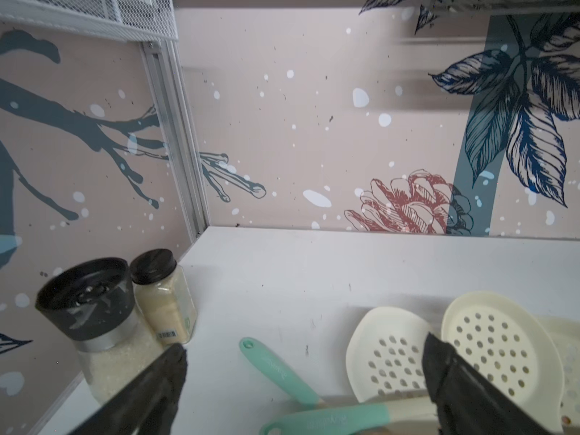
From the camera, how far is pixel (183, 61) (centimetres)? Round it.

45

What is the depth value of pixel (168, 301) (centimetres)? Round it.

28

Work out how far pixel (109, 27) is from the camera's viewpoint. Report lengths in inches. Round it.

11

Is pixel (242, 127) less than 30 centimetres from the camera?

No

